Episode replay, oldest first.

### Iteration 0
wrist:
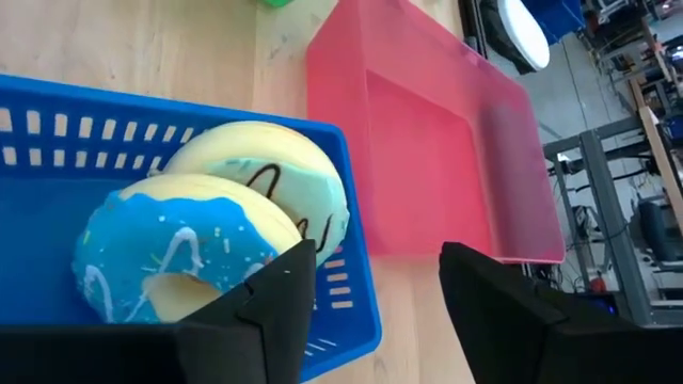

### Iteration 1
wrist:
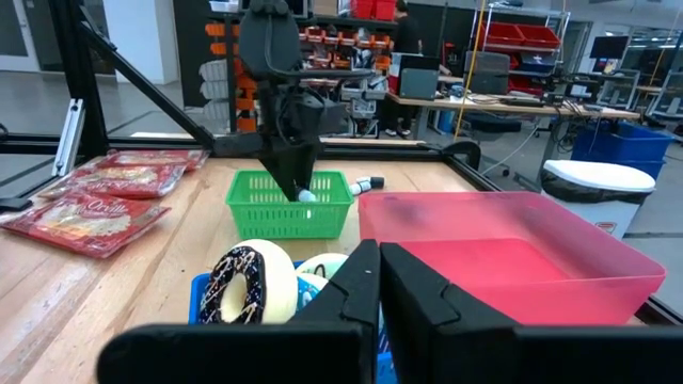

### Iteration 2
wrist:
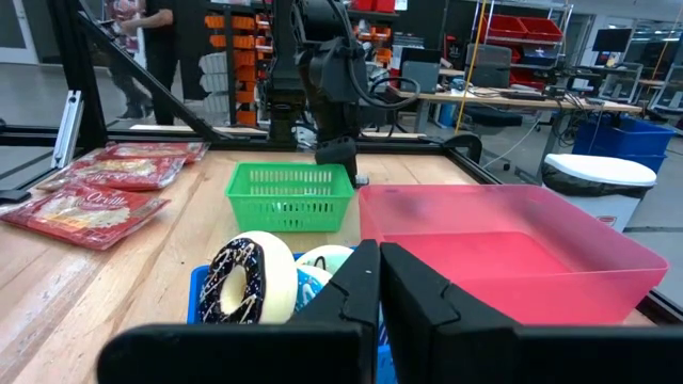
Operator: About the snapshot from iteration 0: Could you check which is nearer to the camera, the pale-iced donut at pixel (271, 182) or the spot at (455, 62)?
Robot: I'd say the pale-iced donut at pixel (271, 182).
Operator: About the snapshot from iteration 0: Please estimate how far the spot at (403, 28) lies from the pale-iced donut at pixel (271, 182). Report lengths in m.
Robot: Somewhere around 0.202 m.
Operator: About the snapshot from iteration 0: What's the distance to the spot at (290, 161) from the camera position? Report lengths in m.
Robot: 0.137 m or so.
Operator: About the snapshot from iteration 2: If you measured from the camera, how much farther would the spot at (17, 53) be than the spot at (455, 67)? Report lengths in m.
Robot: Roughly 1.185 m farther from the camera.
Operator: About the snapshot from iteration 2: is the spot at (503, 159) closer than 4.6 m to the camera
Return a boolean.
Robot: True
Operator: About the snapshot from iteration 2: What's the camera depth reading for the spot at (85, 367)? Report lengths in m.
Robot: About 0.248 m from the camera.
